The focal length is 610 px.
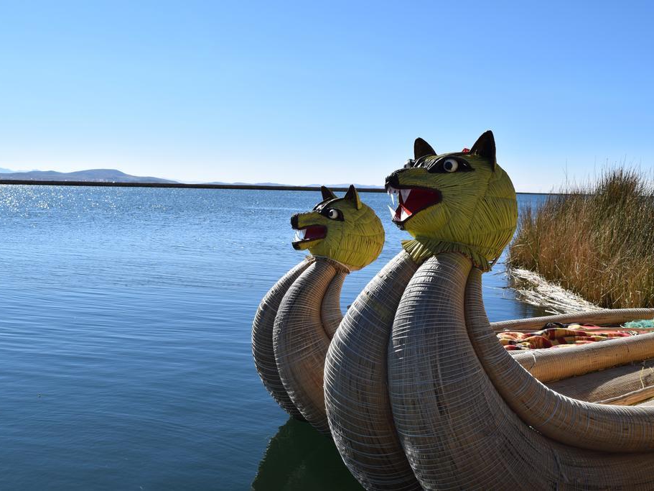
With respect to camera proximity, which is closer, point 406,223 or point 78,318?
point 406,223

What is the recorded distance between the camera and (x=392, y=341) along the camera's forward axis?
251 centimetres

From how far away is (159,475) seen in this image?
394cm

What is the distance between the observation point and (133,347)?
6796 mm

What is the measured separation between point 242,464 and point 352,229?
179 centimetres

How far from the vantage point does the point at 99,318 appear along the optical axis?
8222mm

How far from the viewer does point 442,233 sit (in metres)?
2.69

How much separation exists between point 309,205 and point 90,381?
221 feet

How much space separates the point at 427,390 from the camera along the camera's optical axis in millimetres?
2352

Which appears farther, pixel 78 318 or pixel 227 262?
pixel 227 262

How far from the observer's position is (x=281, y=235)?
27.3 meters

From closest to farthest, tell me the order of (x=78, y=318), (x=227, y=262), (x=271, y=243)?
(x=78, y=318) → (x=227, y=262) → (x=271, y=243)

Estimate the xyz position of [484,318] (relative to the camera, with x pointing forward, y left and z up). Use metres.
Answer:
(2.60, -0.68, -0.31)

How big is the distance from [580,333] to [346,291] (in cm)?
647

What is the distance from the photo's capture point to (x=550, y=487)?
7.98 feet

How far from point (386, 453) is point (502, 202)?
1.20 m

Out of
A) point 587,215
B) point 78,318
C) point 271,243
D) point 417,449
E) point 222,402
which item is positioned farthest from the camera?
point 271,243

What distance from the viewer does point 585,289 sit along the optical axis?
10324mm

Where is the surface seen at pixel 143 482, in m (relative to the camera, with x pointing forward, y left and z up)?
(3.83, 1.15, -1.49)

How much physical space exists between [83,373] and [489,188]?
4.66 metres

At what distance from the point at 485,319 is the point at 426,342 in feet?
1.14

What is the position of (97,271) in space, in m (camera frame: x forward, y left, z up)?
(12.82, 4.80, -0.54)

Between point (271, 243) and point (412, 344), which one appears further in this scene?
point (271, 243)
